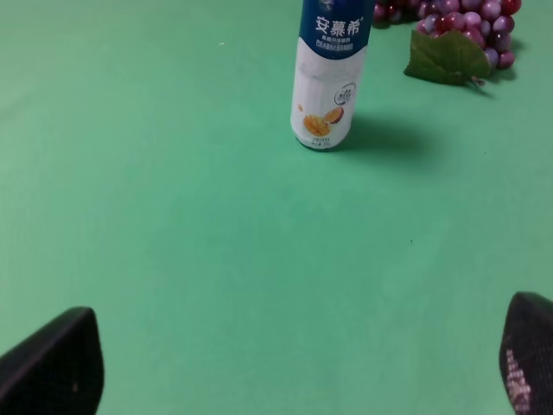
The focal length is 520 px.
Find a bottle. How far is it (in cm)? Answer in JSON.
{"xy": [328, 86], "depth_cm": 34.8}
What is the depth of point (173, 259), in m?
0.356
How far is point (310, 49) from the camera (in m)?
0.331
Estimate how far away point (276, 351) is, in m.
0.323
